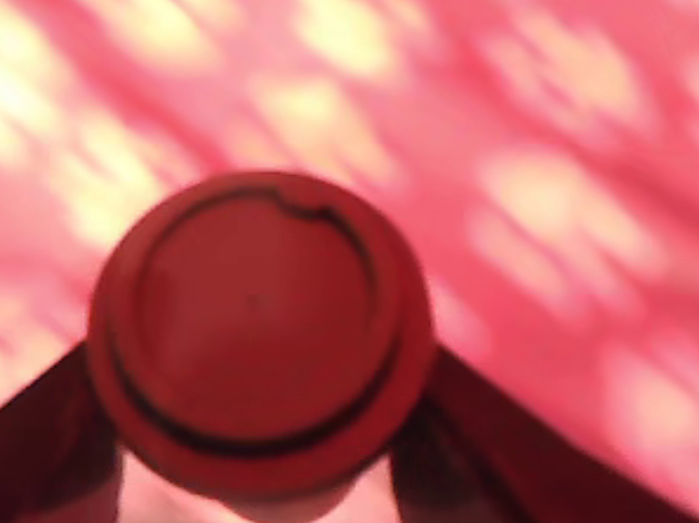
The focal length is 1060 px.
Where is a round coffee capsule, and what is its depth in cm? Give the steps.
Location: (260, 328)
Edge pixels: (183, 489), (335, 183)
Apparent size = sqrt((335 - 183)^2 + (489 - 183)^2) = 342 px
Real size: about 3.1 cm
Depth = focal length * real size / apparent size = 1060 * 3.1 / 342 = 9.6 cm
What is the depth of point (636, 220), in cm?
22.4
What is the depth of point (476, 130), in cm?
23.5
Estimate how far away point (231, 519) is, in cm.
19.2
